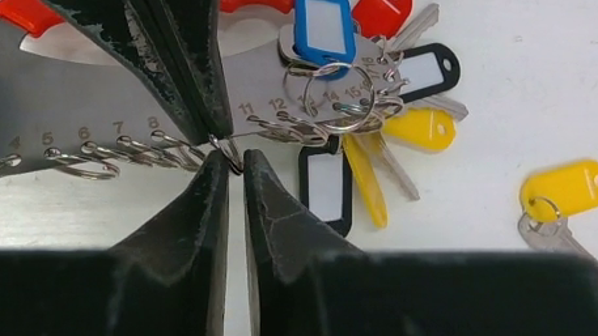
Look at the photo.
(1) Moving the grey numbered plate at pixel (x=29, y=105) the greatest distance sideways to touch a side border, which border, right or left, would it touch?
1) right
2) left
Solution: 1) right
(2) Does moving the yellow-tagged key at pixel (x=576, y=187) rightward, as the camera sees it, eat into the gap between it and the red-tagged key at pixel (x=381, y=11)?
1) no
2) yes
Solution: 1) no
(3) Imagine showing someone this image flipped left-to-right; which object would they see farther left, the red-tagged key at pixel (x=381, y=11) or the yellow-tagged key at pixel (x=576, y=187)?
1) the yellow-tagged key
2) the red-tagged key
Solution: 1) the yellow-tagged key
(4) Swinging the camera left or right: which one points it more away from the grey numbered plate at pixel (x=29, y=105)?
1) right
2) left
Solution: 1) right
